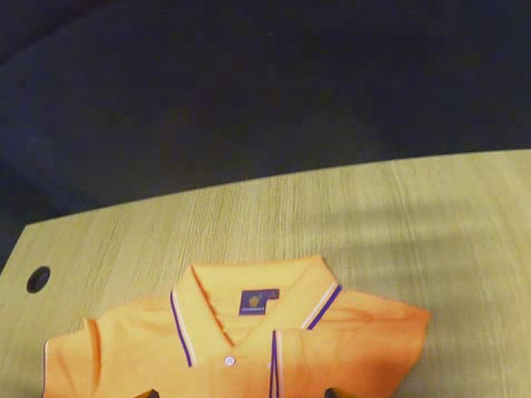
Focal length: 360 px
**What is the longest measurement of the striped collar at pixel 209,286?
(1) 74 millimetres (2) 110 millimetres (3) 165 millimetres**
(3) 165 millimetres

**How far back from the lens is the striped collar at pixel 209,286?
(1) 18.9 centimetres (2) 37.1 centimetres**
(2) 37.1 centimetres

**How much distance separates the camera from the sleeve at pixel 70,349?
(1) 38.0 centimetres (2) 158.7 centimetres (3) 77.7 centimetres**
(1) 38.0 centimetres

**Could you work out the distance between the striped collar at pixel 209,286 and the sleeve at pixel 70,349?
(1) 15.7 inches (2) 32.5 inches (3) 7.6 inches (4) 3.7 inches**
(3) 7.6 inches

